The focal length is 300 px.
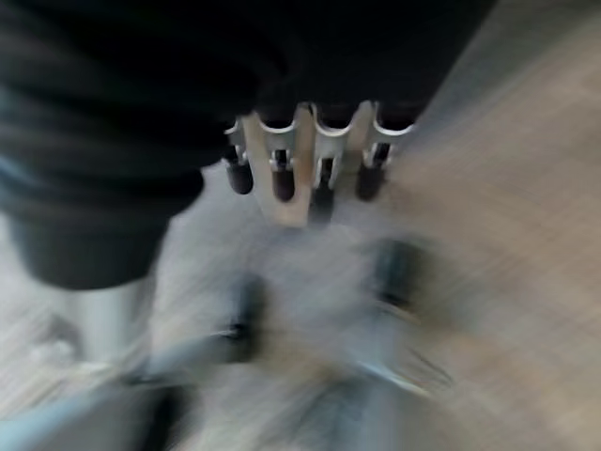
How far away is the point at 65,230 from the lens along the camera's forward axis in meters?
0.094

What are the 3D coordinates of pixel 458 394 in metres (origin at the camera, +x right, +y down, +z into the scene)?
(0.282, 0.255, 0.492)

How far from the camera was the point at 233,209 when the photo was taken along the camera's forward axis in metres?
0.595

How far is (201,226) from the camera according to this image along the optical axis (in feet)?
2.006

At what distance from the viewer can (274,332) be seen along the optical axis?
0.566 m

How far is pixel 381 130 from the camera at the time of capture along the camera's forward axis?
0.437ft

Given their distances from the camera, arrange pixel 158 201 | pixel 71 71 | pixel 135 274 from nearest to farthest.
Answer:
pixel 71 71 < pixel 158 201 < pixel 135 274

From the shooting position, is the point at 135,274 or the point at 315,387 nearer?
the point at 135,274

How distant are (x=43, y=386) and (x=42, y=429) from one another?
0.646 m

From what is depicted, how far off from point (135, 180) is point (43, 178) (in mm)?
19

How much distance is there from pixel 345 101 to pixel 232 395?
2.043 ft

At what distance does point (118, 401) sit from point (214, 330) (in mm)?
322

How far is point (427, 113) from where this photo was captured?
0.498m

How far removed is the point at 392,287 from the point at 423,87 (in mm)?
477

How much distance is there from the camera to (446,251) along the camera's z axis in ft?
1.641

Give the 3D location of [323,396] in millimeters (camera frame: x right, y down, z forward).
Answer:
(65, 285, 540)

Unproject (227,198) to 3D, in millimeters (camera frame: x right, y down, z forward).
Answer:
(-121, -83, 594)

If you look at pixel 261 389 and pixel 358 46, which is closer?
pixel 358 46

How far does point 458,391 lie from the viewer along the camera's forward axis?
0.492 metres

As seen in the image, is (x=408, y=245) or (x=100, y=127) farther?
(x=408, y=245)

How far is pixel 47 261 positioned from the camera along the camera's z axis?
4.78 inches

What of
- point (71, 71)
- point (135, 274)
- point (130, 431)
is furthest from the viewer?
point (130, 431)

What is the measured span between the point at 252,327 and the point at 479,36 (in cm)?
63.4
